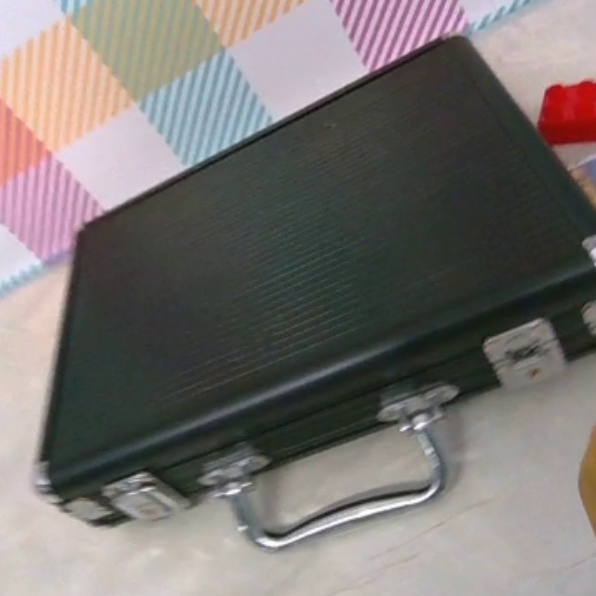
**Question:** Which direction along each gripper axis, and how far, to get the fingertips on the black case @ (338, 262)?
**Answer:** Right by 44 mm, down by 90 mm and forward by 209 mm

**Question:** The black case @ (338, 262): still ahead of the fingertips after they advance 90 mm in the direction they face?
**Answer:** Yes

